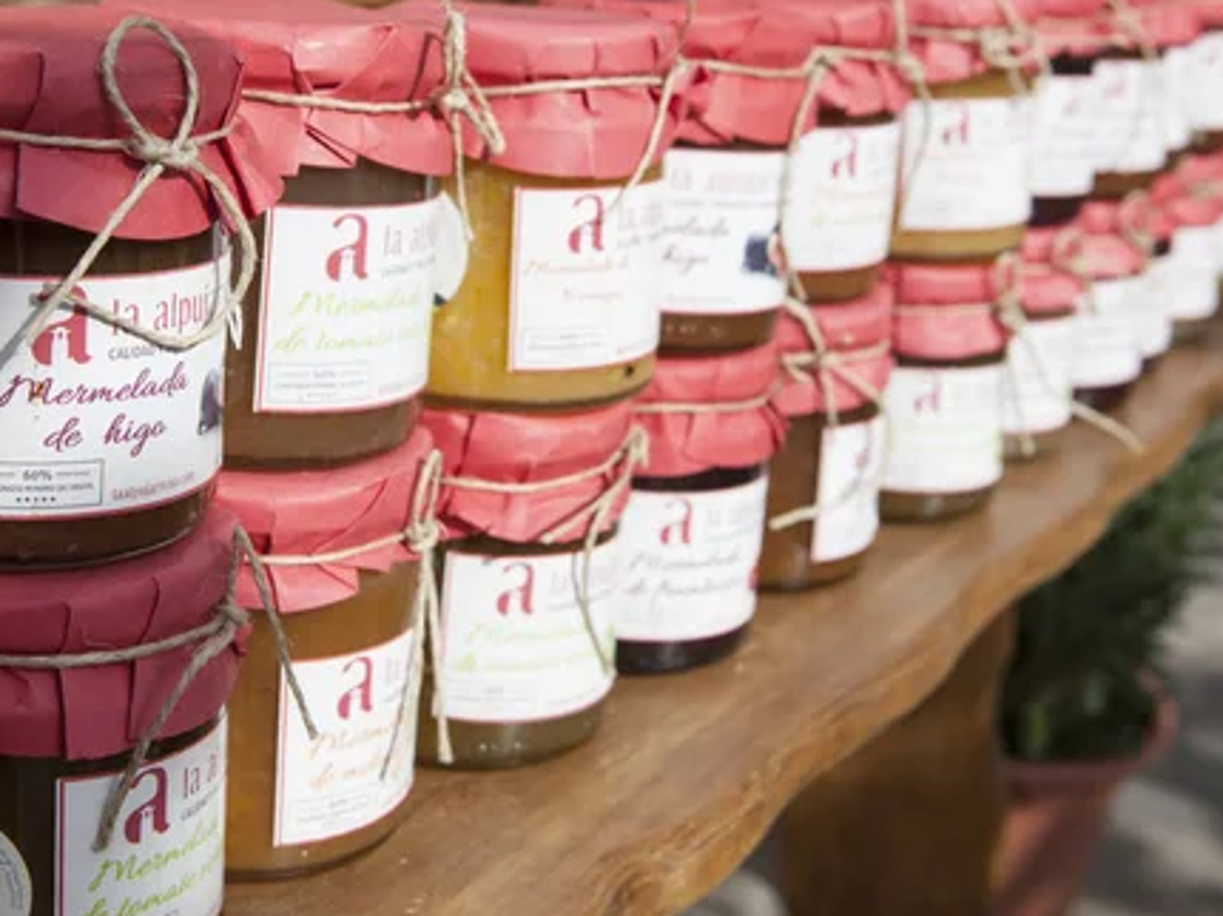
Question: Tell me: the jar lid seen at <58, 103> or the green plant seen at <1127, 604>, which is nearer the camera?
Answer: jar lid

